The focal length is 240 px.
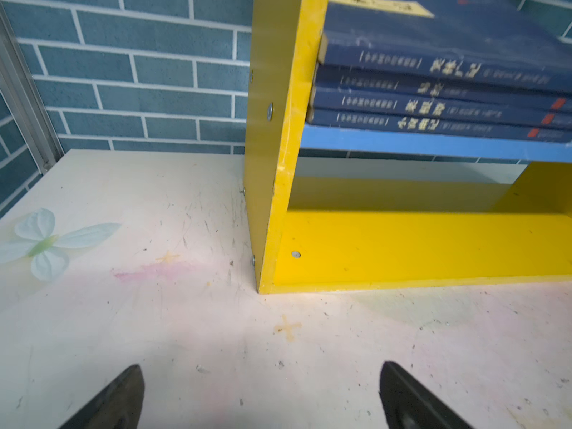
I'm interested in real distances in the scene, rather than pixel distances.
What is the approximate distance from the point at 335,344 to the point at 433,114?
0.543ft

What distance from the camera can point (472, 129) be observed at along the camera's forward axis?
0.16 metres

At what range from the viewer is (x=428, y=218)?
350mm

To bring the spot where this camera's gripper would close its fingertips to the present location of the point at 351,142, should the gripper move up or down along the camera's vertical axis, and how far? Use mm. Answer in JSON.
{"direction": "up", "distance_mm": 97}

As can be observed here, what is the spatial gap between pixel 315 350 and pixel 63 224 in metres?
0.30

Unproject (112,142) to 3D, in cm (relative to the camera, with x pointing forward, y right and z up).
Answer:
(41.5, -31.6, 12.2)

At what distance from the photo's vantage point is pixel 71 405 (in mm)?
130

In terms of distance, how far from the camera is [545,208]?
0.43 m

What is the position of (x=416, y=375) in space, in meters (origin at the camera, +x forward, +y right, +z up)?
(0.191, 0.101, -0.118)

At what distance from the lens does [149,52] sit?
1.193 ft

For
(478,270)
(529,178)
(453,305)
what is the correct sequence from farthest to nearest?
1. (529,178)
2. (478,270)
3. (453,305)

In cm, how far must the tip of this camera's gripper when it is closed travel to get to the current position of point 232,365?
9.7

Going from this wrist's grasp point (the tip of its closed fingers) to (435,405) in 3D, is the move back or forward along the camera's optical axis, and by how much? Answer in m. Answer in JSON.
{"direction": "back", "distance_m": 0.019}

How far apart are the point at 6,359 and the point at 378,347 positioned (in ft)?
0.92

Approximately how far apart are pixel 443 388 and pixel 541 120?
180mm

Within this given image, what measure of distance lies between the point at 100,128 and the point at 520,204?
70.4cm

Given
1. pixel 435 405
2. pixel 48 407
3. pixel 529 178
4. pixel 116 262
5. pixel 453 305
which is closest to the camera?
pixel 435 405

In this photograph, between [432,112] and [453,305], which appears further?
[453,305]

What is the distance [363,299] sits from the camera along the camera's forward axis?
0.785 feet

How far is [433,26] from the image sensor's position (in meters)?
0.17

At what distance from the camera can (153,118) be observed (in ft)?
1.35

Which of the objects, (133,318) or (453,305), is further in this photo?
(453,305)

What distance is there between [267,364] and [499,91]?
0.21m

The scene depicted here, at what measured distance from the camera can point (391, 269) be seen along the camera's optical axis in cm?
26.7

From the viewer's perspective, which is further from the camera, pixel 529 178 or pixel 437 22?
pixel 529 178

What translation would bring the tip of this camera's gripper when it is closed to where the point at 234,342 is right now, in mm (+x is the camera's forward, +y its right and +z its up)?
(93, -31, -38)

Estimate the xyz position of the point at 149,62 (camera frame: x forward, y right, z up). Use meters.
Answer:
(0.370, -0.214, 0.219)
